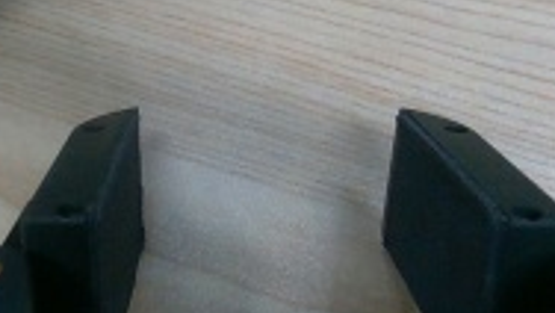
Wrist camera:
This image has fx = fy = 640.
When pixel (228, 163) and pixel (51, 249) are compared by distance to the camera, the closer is pixel (51, 249).
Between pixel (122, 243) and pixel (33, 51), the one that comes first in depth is pixel (122, 243).
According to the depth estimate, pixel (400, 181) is 4 inches from the camera.
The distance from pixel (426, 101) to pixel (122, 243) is 3 inches.
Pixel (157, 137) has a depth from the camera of 5 inches.
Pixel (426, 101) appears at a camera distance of 5 inches.
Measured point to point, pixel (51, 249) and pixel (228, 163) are 2 inches apart.
